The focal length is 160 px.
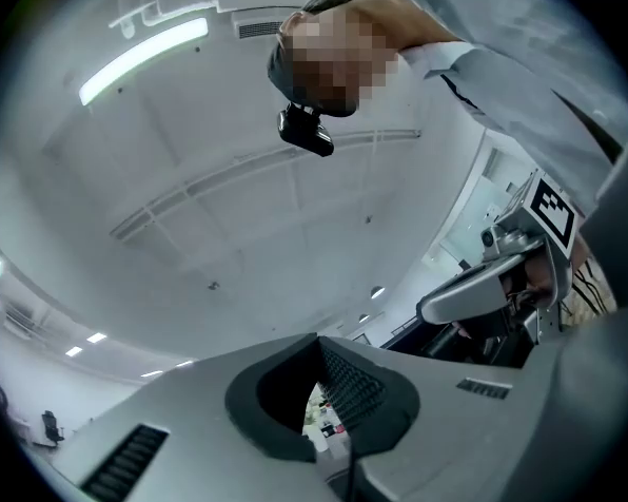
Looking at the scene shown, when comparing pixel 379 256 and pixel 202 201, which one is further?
pixel 379 256

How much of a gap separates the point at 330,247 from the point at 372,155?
220.9 centimetres

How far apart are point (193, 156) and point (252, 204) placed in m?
1.053

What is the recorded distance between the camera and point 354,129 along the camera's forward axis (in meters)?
2.019

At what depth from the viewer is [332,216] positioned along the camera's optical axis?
3209 millimetres

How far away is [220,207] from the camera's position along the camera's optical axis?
2098 millimetres

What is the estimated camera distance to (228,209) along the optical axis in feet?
7.142

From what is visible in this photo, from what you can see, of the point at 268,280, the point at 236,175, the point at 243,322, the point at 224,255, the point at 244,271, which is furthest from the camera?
the point at 243,322

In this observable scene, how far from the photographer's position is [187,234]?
6.758ft

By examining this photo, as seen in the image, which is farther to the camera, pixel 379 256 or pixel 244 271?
pixel 379 256

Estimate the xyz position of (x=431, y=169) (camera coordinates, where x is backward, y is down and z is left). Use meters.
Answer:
(-2.559, -1.691, -2.365)

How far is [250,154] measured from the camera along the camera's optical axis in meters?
1.691

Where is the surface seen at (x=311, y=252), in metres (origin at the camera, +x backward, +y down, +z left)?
(-3.666, 0.037, 0.062)

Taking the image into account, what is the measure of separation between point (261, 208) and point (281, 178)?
0.558m

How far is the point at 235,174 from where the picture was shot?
1813 millimetres

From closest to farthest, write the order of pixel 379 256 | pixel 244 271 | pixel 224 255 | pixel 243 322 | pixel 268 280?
pixel 224 255, pixel 244 271, pixel 268 280, pixel 243 322, pixel 379 256

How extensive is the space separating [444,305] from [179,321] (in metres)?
3.505

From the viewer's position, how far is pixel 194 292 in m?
2.737

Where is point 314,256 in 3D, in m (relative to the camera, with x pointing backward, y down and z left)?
(-3.831, 0.141, -0.012)

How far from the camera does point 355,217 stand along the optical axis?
3.542m

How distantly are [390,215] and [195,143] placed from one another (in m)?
4.360

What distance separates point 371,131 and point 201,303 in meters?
4.549

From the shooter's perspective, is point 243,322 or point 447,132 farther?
point 243,322
